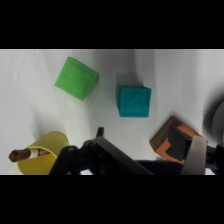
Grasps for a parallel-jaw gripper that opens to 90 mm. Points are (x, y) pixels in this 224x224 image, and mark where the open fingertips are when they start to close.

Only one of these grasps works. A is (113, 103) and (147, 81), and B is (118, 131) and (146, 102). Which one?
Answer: A

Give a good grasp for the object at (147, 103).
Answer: [[112, 94], [152, 106]]

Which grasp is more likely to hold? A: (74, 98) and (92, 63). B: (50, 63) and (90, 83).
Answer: A

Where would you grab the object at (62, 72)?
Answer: [[72, 56], [88, 100]]

